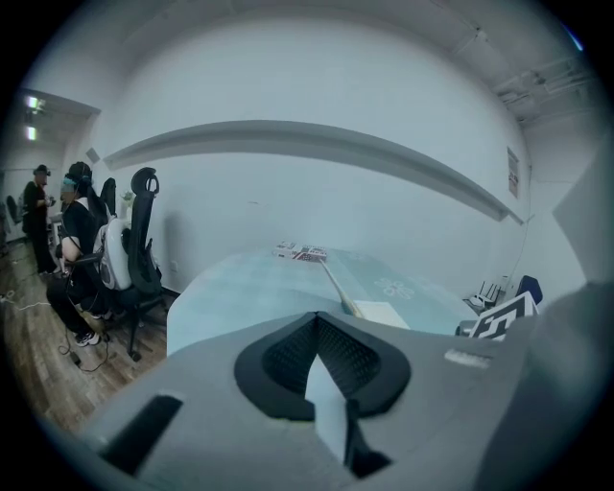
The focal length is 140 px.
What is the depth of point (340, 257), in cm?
82.2
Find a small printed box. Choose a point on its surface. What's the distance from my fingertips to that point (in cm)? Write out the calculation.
Where the fingertips would meet: pixel (319, 310), depth ≈ 11.0 cm
Small printed box: pixel (286, 249), depth ≈ 70.1 cm
Ahead = object depth - fingertip depth = 70.1 - 11.0 = 59.1 cm
Right of the fingertips ≈ -12.3 cm
Down from the fingertips ≈ -2.6 cm
Total distance = √(ahead² + right² + down²) = √(59.1² + (-12.3)² + (-2.6)²) = 60.4 cm
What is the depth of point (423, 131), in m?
0.670
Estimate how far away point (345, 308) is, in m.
0.366
